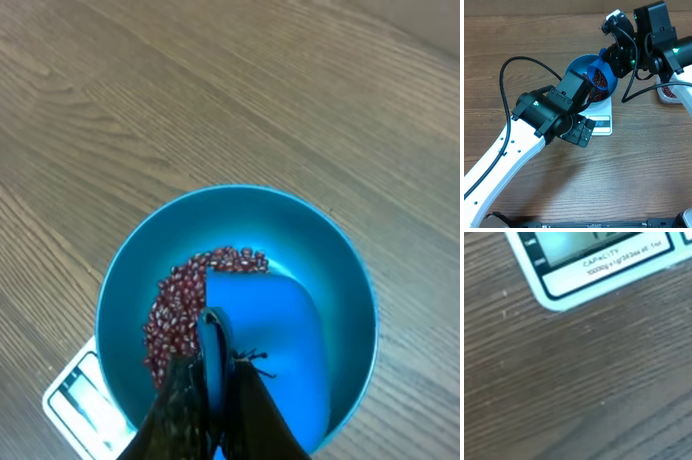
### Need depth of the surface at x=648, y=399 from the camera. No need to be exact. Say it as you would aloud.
twenty-nine centimetres

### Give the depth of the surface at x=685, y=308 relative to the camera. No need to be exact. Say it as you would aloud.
twenty-seven centimetres

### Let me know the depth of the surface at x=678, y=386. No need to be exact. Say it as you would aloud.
twenty-eight centimetres

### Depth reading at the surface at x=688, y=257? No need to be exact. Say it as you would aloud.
twenty-six centimetres

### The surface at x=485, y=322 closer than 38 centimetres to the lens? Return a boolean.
true

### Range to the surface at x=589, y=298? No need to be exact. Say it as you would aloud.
twenty-six centimetres

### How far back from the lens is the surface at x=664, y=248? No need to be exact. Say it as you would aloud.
twenty-five centimetres

